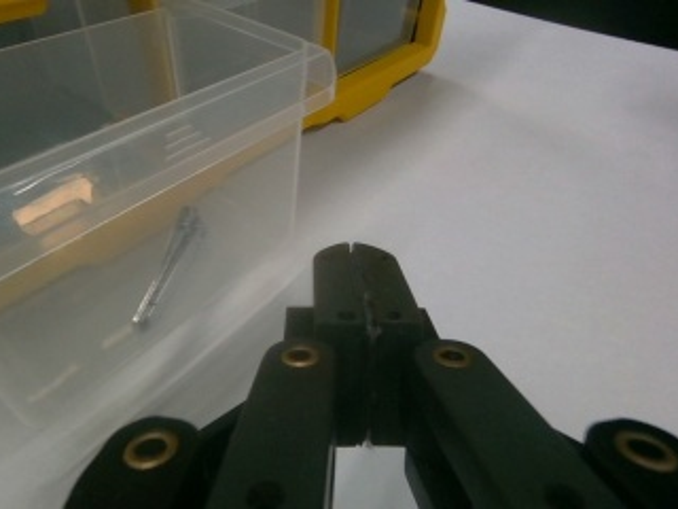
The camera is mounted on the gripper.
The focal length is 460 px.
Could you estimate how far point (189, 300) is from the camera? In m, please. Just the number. 0.18
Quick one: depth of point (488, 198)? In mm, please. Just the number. 271
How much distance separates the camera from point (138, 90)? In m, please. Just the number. 0.17
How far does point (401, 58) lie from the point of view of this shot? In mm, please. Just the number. 345
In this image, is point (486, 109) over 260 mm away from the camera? yes
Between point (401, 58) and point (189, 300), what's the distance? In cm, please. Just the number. 26
